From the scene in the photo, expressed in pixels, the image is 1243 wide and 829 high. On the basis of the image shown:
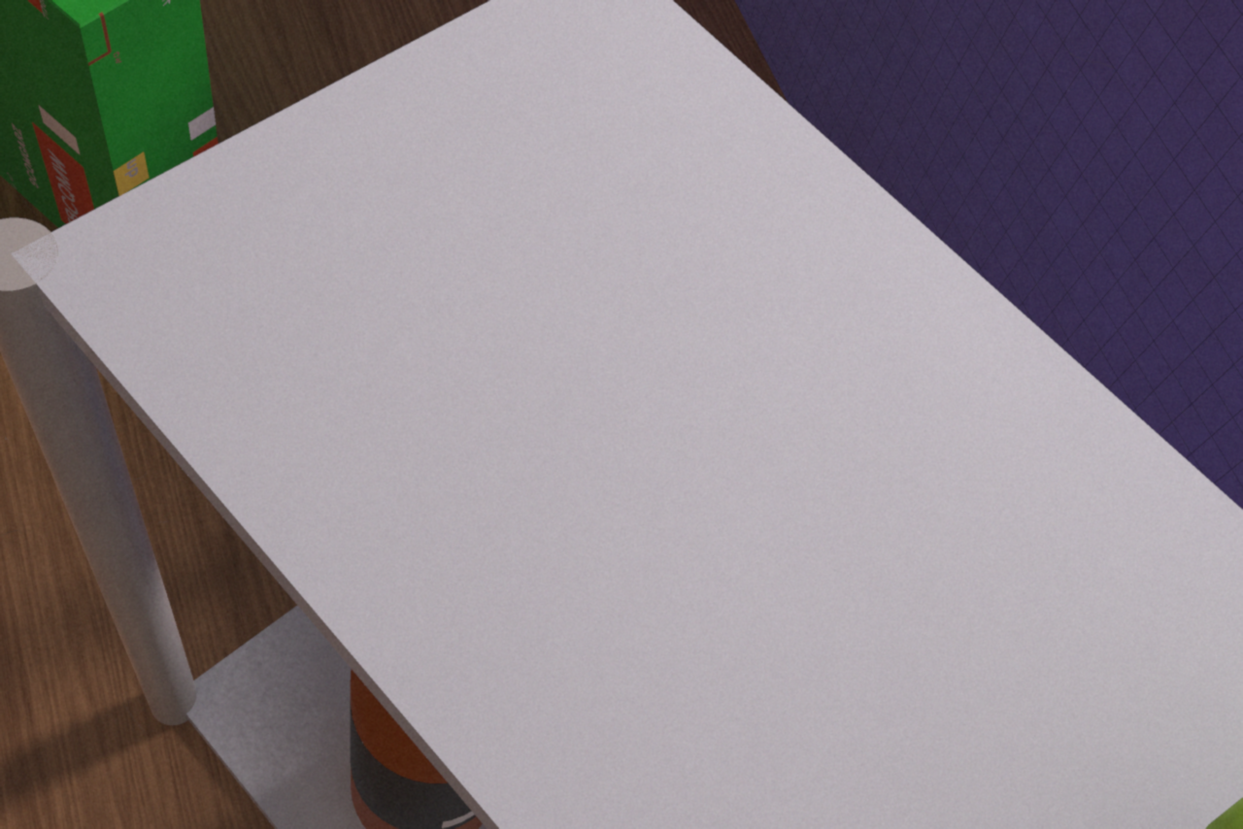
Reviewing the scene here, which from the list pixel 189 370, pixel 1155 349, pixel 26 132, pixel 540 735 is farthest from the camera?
pixel 26 132

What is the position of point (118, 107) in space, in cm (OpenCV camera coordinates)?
(-20.2, -12.3, 54.8)

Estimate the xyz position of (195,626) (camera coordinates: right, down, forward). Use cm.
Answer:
(-18.4, 9.2, 58.9)

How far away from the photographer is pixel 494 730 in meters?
0.264

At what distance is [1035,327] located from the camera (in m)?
0.335

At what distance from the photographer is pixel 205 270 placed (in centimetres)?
30.3

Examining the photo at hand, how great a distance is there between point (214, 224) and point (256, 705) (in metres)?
0.313

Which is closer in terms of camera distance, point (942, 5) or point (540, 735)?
point (540, 735)

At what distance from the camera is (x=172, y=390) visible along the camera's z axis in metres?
0.287

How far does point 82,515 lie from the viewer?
0.390m

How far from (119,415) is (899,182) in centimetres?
40.2

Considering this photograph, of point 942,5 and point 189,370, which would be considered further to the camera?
point 942,5

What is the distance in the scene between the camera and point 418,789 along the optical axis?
460 mm

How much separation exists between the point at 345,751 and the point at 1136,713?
36.4 centimetres

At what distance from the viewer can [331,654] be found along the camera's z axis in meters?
0.585

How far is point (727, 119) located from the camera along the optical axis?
13.83 inches

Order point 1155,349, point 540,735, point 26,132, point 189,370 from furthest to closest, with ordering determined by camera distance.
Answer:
point 26,132 → point 1155,349 → point 189,370 → point 540,735

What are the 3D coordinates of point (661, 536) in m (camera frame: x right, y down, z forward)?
(0.009, 0.026, 0.290)

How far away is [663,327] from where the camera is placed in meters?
0.316

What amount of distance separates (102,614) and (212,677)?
0.190 ft

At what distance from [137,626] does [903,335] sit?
28.7 cm

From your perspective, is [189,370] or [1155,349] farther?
[1155,349]

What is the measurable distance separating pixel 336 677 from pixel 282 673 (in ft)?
0.074
